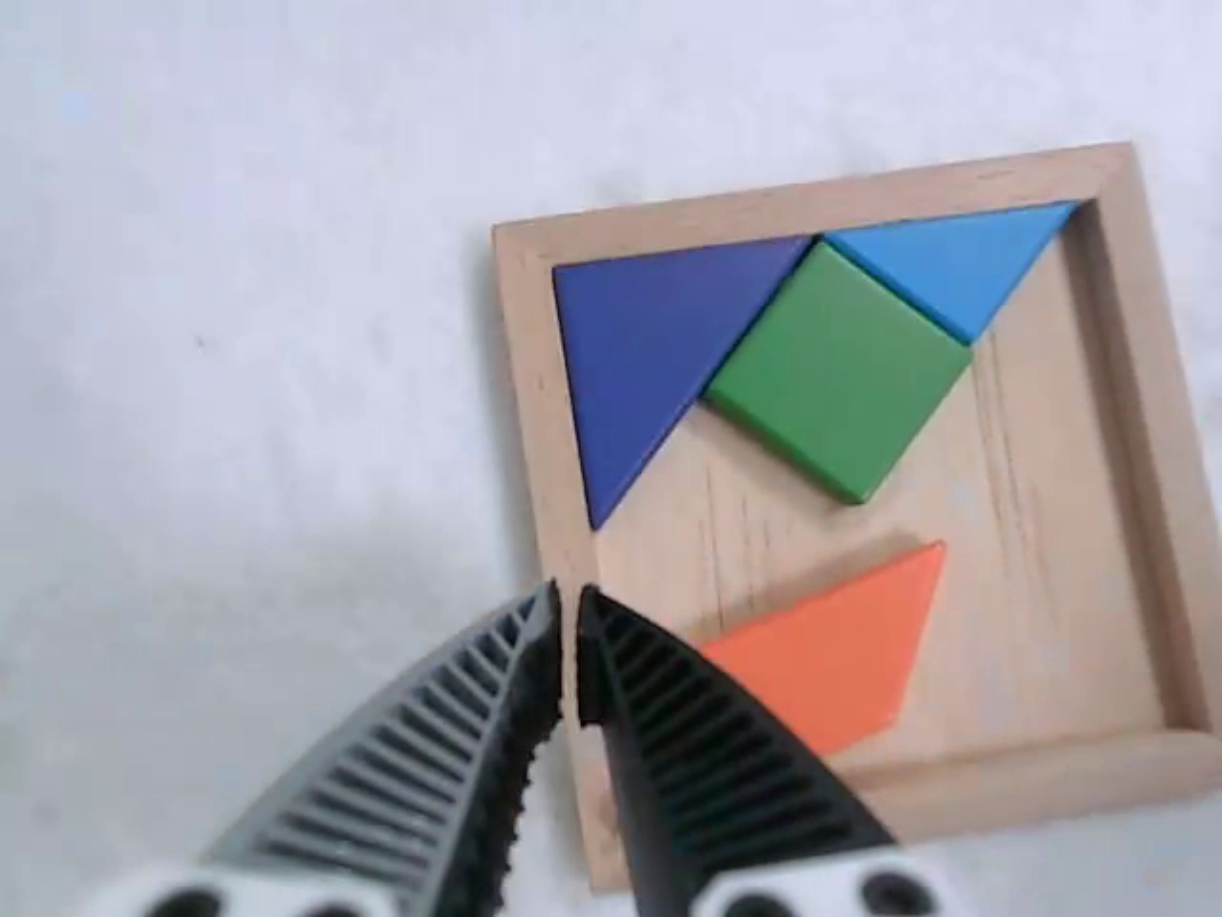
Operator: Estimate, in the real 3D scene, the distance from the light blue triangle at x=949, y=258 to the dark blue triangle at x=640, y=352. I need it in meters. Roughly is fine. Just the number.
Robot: 0.06
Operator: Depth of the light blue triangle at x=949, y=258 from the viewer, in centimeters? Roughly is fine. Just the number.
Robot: 16
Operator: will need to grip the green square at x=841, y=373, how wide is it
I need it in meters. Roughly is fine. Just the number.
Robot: 0.03
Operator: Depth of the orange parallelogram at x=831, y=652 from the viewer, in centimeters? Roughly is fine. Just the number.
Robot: 15
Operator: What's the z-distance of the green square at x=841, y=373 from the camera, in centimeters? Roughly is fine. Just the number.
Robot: 15
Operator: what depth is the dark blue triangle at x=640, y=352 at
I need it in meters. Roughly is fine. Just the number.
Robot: 0.15
